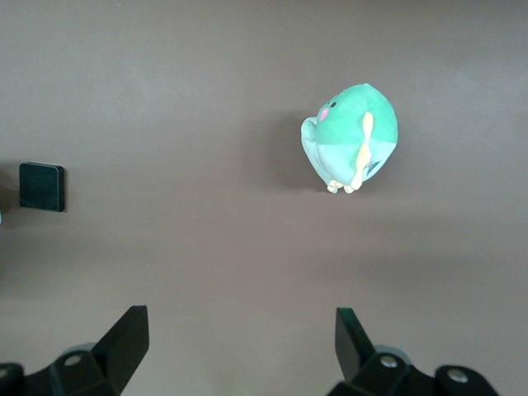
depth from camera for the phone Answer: 57.3 centimetres.
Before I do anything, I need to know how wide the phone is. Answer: roughly 7.9 centimetres
